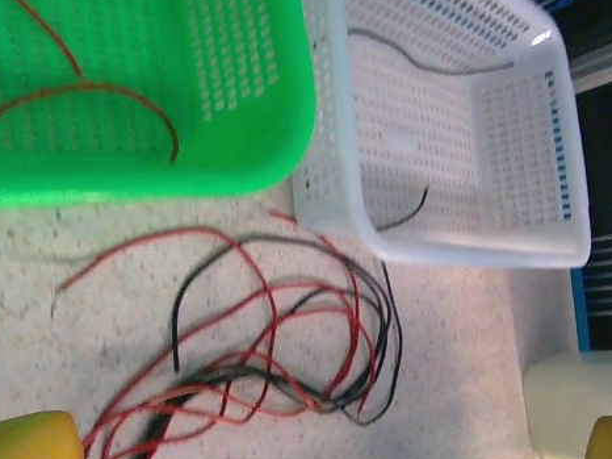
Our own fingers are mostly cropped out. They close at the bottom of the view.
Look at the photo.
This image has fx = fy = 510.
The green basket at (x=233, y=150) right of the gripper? no
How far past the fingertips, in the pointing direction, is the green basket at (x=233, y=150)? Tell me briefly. Estimated 9.1 in.
